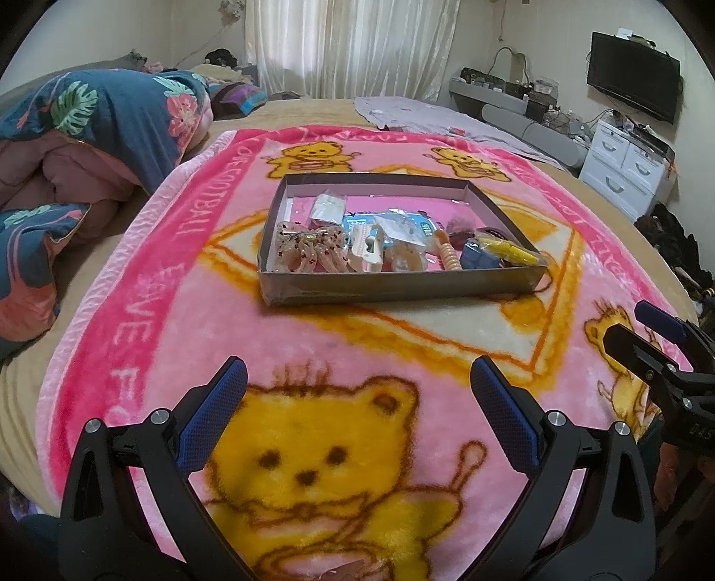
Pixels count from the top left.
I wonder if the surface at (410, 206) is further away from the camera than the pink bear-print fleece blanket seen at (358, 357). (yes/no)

Yes.

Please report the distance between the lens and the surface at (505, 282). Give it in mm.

Maybe 257mm.

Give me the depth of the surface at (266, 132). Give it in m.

Looks like 0.621m.

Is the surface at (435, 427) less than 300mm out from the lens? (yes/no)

Yes.

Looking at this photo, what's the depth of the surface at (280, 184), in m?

The depth is 0.348m.

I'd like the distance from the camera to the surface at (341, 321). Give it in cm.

About 23.3cm.

